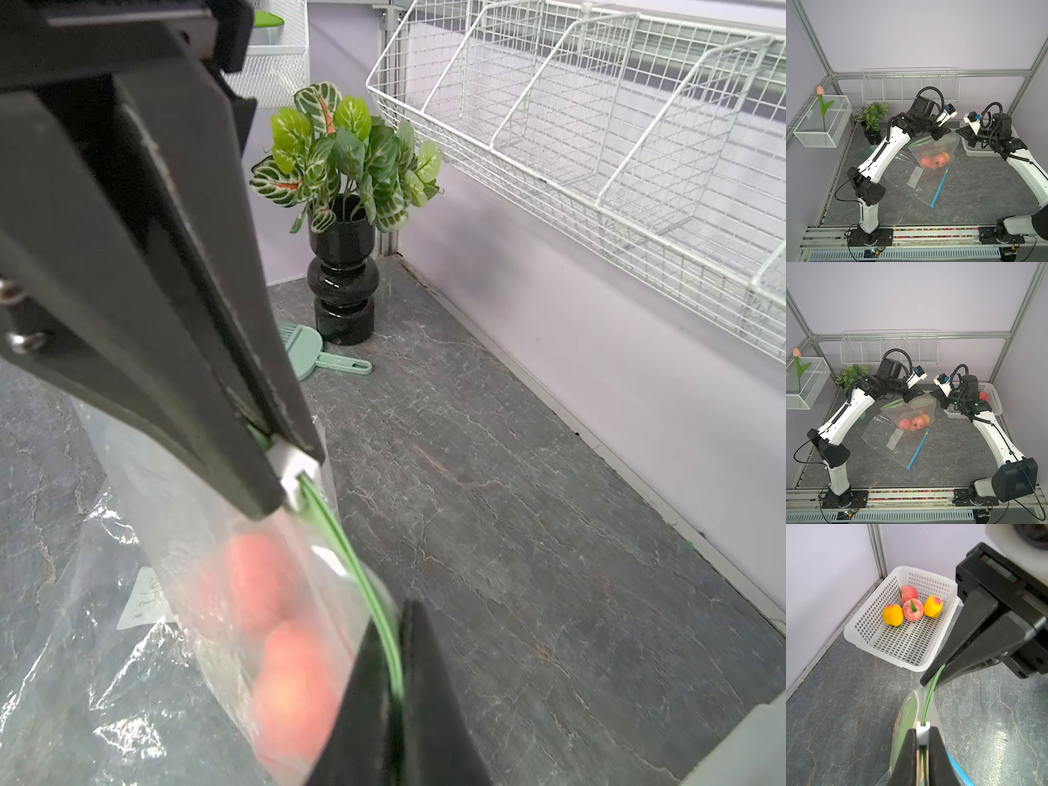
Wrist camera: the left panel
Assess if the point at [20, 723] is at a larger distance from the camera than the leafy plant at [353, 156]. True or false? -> false
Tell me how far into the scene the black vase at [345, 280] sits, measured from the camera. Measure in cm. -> 59.7 cm
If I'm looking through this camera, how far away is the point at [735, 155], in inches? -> 13.8 in
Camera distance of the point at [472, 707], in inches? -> 14.2 in
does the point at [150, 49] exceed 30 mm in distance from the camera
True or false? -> true
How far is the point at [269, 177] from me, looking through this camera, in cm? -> 45.9 cm
